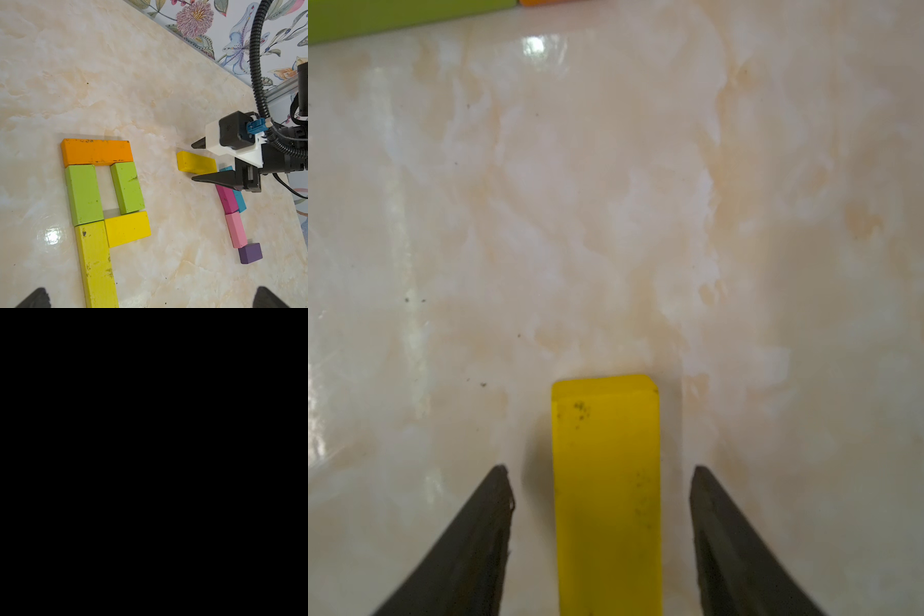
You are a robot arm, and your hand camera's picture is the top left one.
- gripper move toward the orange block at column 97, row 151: 7 cm to the left, then 1 cm up, then 17 cm forward.
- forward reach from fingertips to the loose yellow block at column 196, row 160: 28 cm.
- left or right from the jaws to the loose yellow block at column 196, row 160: Right.
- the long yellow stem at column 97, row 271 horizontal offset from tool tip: 6 cm to the left.
